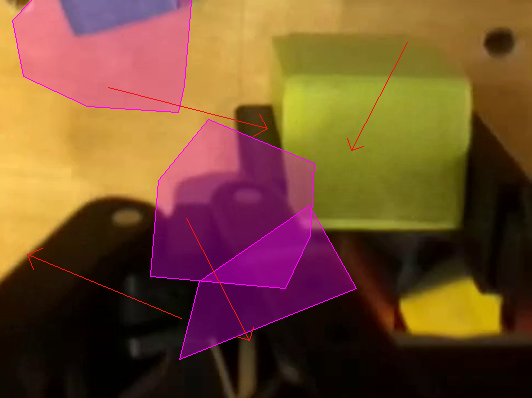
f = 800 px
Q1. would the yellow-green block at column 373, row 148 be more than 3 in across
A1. No

